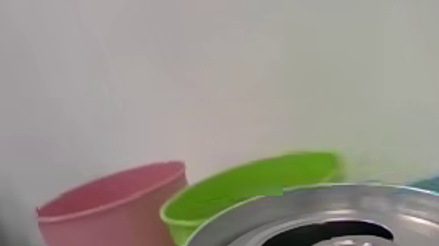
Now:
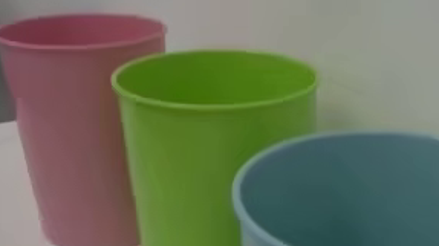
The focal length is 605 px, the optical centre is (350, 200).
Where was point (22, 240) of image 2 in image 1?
out of view
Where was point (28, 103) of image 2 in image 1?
out of view
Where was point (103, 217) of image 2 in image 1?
out of view
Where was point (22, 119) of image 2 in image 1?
out of view
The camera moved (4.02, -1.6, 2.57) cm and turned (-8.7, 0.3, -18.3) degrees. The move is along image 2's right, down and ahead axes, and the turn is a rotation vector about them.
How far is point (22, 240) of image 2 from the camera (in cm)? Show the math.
In image 1: out of view, so can't triangulate
Depth by eye ≈ 64.6 cm
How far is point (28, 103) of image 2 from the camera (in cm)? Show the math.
In image 1: out of view, so can't triangulate
Depth by eye ≈ 57.1 cm
